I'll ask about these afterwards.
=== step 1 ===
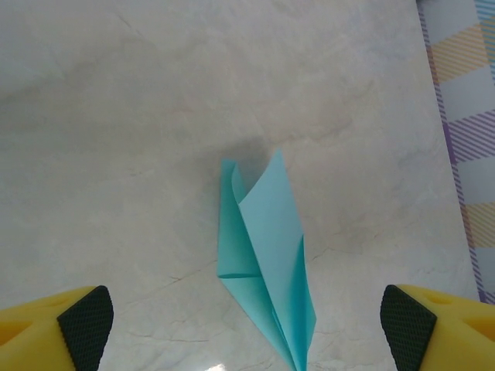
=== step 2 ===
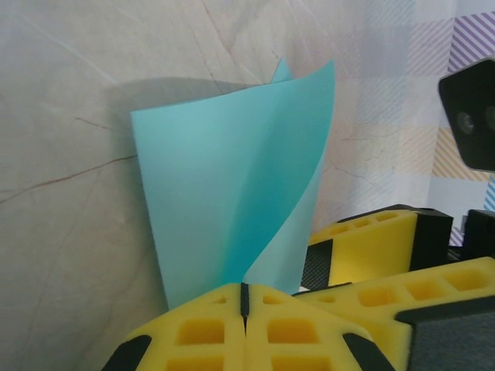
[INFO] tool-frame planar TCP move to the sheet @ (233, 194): 0 cm to the left, 3 cm up
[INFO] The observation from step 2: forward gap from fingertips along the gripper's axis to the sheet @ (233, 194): 2 cm
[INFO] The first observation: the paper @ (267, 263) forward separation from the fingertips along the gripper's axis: 11 cm
